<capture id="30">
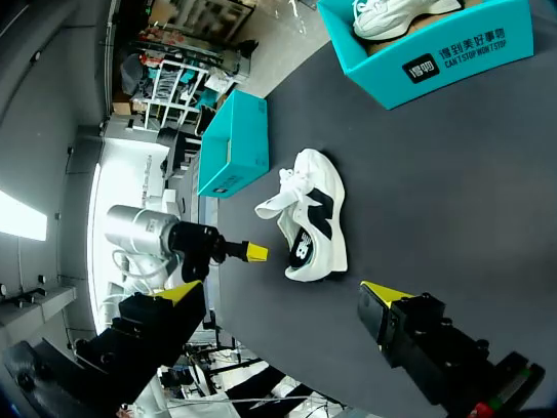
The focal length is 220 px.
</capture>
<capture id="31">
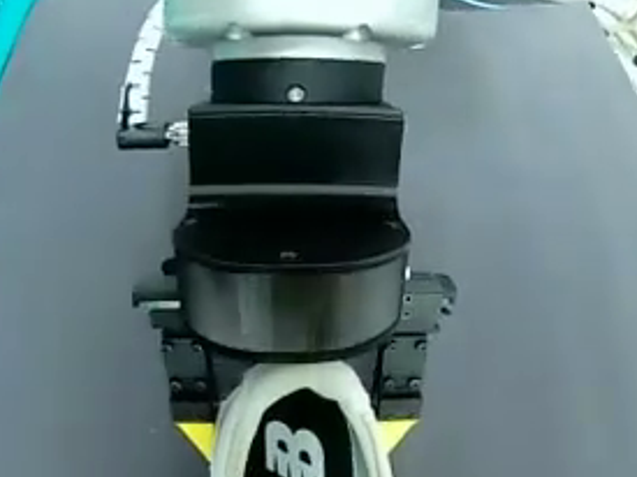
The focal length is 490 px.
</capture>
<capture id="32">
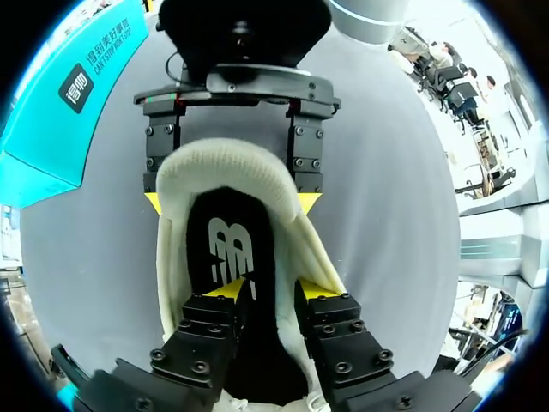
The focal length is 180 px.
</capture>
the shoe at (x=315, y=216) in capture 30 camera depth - 40.5 centimetres.
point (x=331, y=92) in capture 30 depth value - 47.9 centimetres.
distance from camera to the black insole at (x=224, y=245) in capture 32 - 11.8 centimetres.
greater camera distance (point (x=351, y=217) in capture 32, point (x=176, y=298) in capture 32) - Point (x=351, y=217) in capture 32.
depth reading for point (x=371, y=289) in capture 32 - 17.2 centimetres.
